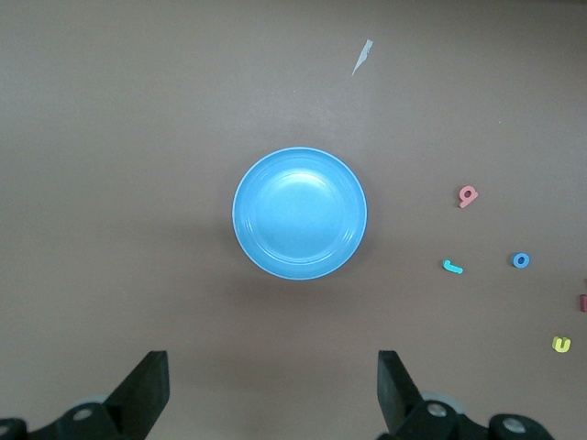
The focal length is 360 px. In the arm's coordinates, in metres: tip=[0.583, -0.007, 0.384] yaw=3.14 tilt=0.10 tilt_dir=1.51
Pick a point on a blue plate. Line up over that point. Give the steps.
Blue plate: pixel (300, 205)
Going straight down, the gripper lands at: (290, 218)
Gap right in the image ≈ 0.015 m
Gap up in the image ≈ 0.018 m
Image right, in the arm's axes = (cos(yaw), sin(yaw)) = (cos(3.14), sin(3.14)) = (-1.000, 0.002)
Image up, in the arm's axes = (-sin(yaw), cos(yaw)) = (-0.002, -1.000)
Move = gap right × image right + gap up × image up = 0.015 × (-1.000, 0.002) + 0.018 × (-0.002, -1.000) = (-0.015, -0.018) m
Goal = tip + move = (0.583, -0.007) + (-0.015, -0.018) = (0.568, -0.025) m
Length of the move = √((-0.015)² + (-0.018)²) = 0.023 m
Lined up already (within 0.02 m)? 0.023 ≥ 0.02, so no
